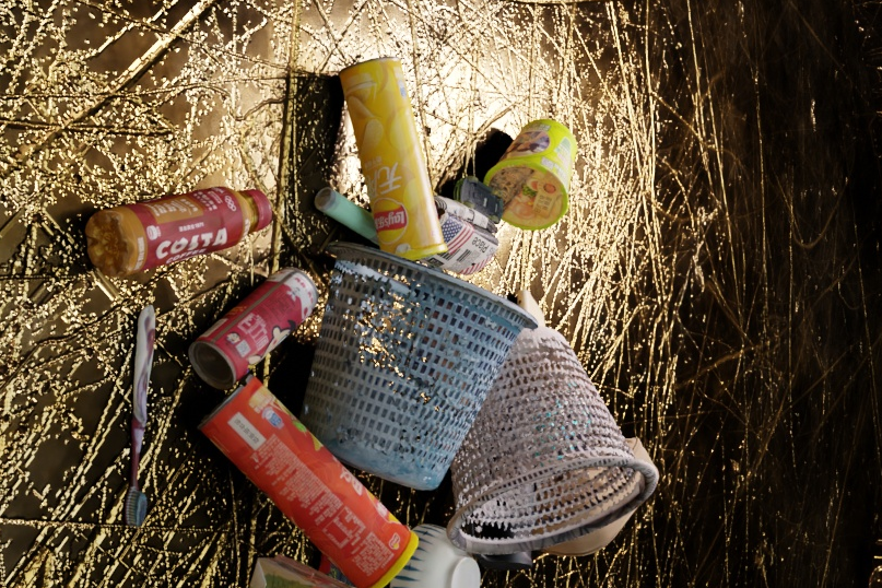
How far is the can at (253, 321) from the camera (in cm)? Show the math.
Edge pixels: (200, 377), (309, 276)
Actual size ≈ 13.9 cm
Apparent size = sqrt((309 - 200)^2 + (377 - 276)^2) = 149 px
Focal length ≈ 1000 px
Distance from the camera = focal length * actual size / apparent size = 1000 * 13.9 / 149 = 93.3 cm
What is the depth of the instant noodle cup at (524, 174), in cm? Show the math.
Edge pixels: (534, 120), (534, 229)
Actual size ≈ 14.3 cm
Apparent size = 229 - 120 = 109 px
Distance from the camera = focal length * actual size / apparent size = 1000 * 14.3 / 109 = 131.2 cm
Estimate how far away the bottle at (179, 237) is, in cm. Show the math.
Edge pixels: (87, 249), (271, 209)
Actual size ≈ 16.4 cm
Apparent size = sqrt((271 - 87)^2 + (249 - 209)^2) = 188 px
Distance from the camera = focal length * actual size / apparent size = 1000 * 16.4 / 188 = 87.2 cm
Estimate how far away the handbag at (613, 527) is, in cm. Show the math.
Edge pixels: (639, 438), (552, 554)
Actual size ≈ 19.5 cm
Apparent size = sqrt((639 - 552)^2 + (554 - 438)^2) = 145 px
Distance from the camera = focal length * actual size / apparent size = 1000 * 19.5 / 145 = 134.5 cm
